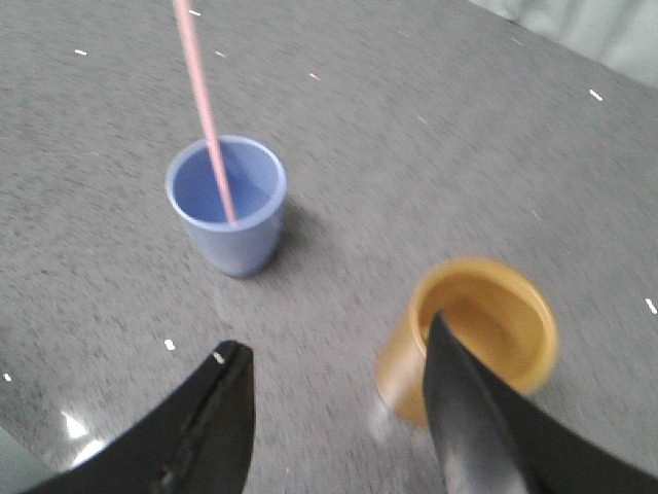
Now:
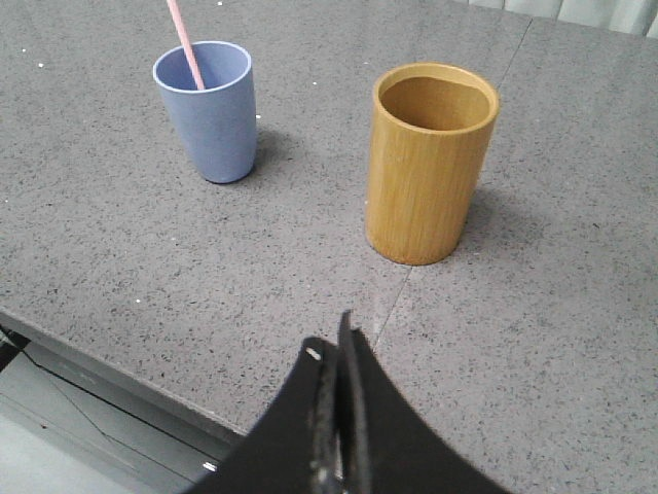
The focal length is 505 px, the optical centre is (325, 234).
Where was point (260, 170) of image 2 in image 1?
[276, 261]
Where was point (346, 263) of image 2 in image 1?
[350, 416]
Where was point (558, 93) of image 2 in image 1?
[628, 207]
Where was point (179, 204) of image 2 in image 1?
[182, 296]
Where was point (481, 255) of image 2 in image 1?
hidden
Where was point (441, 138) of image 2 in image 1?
hidden
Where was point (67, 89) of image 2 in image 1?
[79, 98]
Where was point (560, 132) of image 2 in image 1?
[618, 268]
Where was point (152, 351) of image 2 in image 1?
out of view
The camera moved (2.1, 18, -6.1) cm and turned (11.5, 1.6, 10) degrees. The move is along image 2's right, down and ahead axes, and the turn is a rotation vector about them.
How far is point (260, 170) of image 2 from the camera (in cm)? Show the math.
In image 1: (276, 261)
Lens distortion: small
Without the rotation = (276, 261) rotated by (-11.5, -1.6, -10) degrees = (275, 375)
Parallax in y = 375 − 170 = 205 px
Pixels from centre = 375 − 234 = 141 px
Depth = (focal length × move down − pixels from centre × move ahead) ÷ parallax = (505 × 18 − 141 × (-6.1)) ÷ 205 = (9090 − (-860.1)) ÷ 205 = 9950.1 ÷ 205 = 48.5 cm
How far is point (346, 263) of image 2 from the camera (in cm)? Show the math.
In image 1: (350, 416)
Lens distortion: small
Without the rotation = (350, 416) rotated by (-11.5, -1.6, -10) degrees = (381, 533)
Parallax in y = 533 − 263 = 270 px
Pixels from centre = 533 − 234 = 299 px
Depth = (focal length × move down − pixels from centre × move ahead) ÷ parallax = (505 × 18 − 299 × (-6.1)) ÷ 270 = (9090 − (-1823.9)) ÷ 270 = 10913.9 ÷ 270 = 40.4 cm
